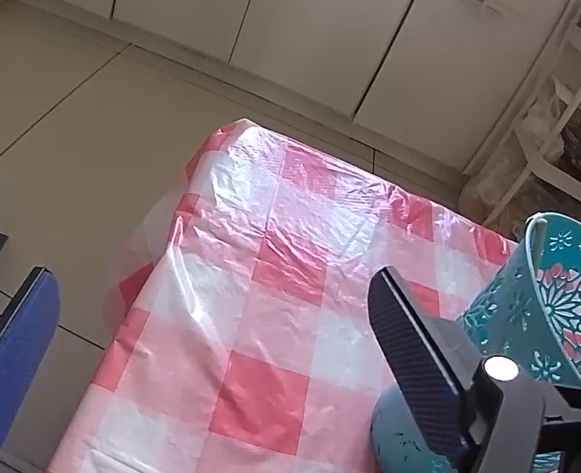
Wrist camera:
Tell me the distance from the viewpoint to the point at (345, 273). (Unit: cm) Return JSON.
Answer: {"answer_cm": 36.1}
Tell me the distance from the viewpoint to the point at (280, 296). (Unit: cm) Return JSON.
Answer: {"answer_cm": 32.1}
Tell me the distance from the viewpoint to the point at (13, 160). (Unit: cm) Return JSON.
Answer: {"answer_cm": 79.5}
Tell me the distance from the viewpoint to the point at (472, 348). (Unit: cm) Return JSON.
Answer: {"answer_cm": 9.1}
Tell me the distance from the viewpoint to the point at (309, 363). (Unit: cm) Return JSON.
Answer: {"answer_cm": 29.8}
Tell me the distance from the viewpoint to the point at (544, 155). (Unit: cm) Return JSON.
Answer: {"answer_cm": 93.3}
